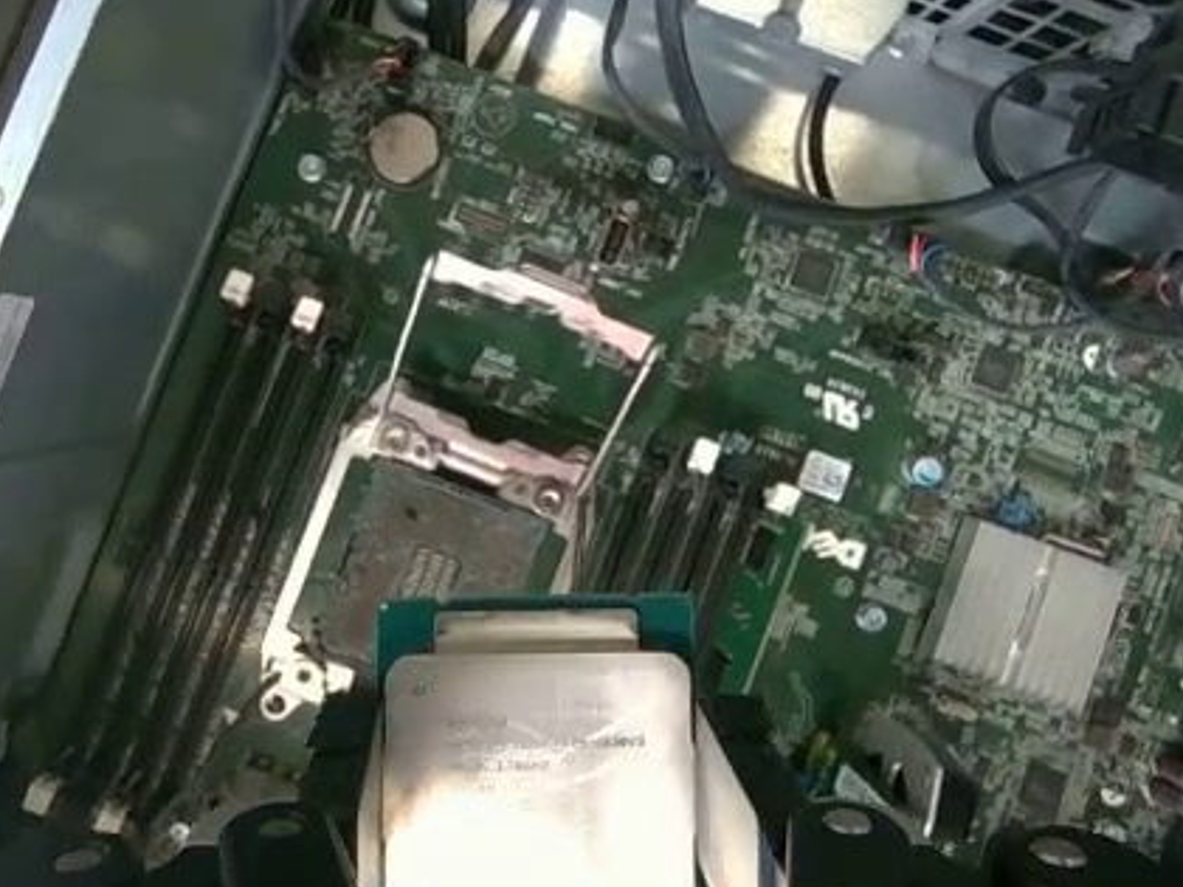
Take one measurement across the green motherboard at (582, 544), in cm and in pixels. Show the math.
Real span ≈ 29.7 cm
Opposite edges: (165, 395), (1156, 750)
Apparent span = √((1156 - 165)² + (750 - 395)²) = 1053 px
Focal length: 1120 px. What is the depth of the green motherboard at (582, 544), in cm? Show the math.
Depth = focal length × real span / apparent span = 1120 × 29.7 / 1053 = 31.6 cm
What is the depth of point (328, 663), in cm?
31.2
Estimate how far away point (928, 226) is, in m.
0.330
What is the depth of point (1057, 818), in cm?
31.0
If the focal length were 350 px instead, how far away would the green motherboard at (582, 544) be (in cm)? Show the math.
Depth = focal length × real span / apparent span = 350 × 29.7 / 1053 = 9.9 cm
